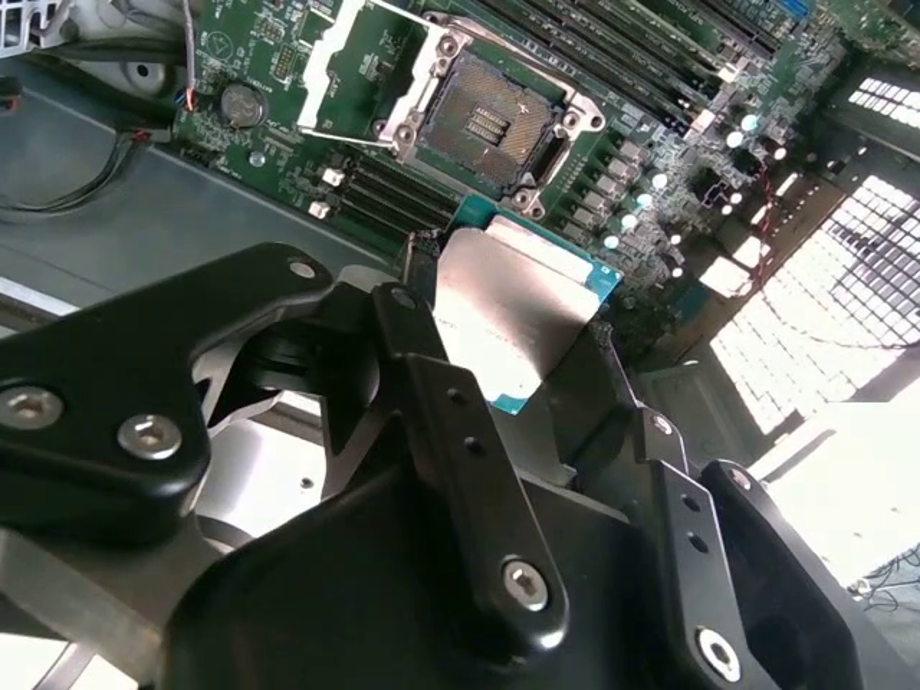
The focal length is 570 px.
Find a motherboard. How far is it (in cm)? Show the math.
Position in the image: (618, 122)
Endpoints: (180, 147), (787, 147)
Span in the image = 787 - 180 = 607 px
Physical span: about 31.6 cm
Distance = focal length * physical span / span in the image = 570 * 31.6 / 607 = 29.7 cm
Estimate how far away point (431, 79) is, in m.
0.273
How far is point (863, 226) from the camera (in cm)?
25.9
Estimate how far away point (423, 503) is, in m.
0.074
